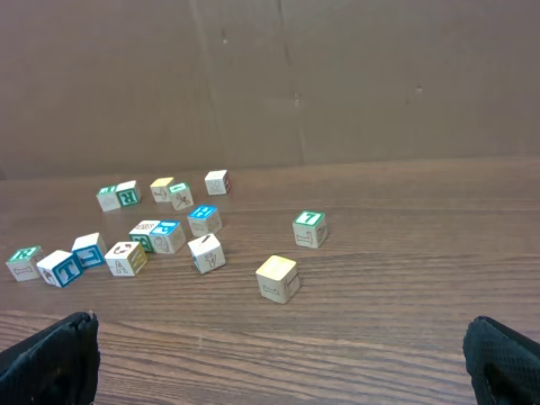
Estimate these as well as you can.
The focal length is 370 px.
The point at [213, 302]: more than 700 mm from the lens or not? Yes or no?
No.
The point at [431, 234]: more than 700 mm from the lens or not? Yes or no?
No.
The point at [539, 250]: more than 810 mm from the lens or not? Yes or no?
No.
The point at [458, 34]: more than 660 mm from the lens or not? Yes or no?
No.
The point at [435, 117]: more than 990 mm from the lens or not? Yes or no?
No.
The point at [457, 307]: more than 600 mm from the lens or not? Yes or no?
No.
